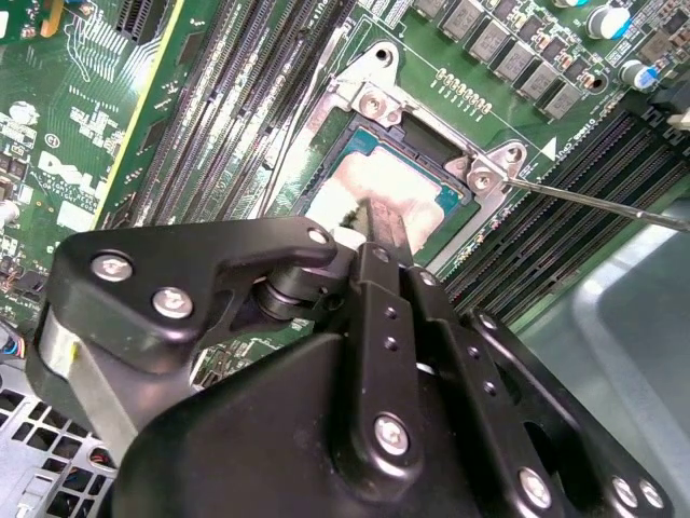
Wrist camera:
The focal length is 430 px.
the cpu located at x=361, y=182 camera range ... 0.150 metres
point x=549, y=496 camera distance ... 0.066 metres
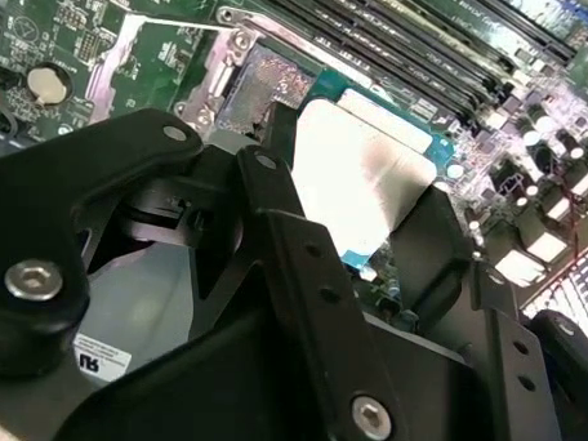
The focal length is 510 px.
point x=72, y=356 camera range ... 0.070 metres
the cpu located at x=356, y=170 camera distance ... 0.151 metres
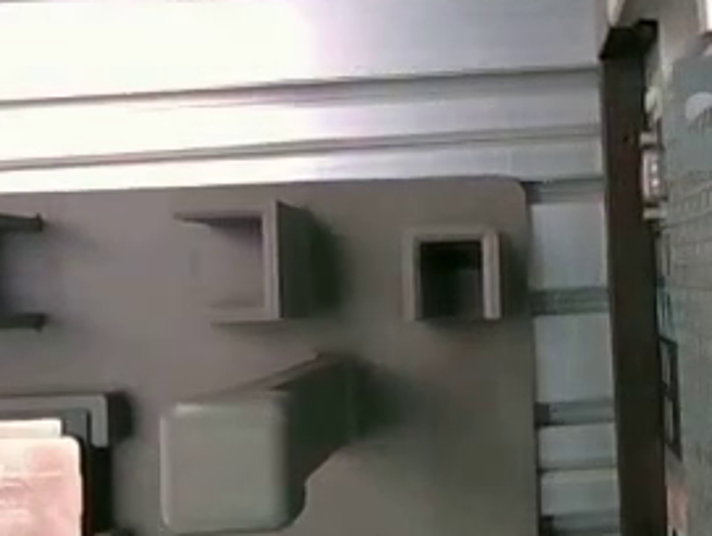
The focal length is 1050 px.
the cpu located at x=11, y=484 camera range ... 0.374 metres
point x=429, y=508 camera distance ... 0.367 metres
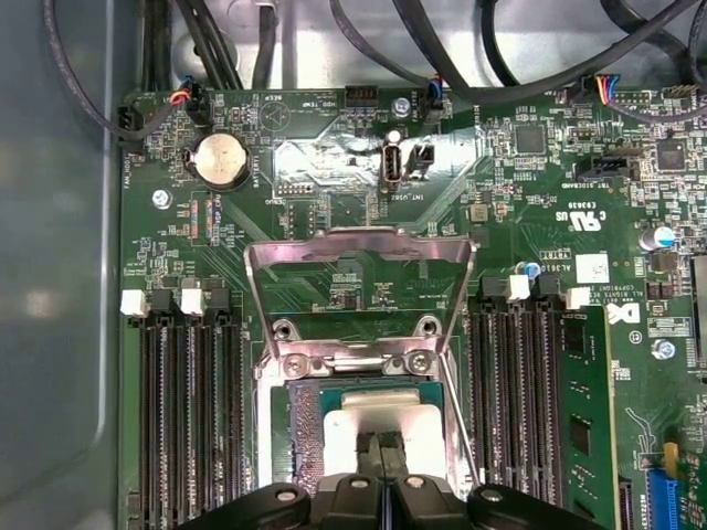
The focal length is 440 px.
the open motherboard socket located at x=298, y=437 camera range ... 0.163 metres
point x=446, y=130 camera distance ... 0.176 metres
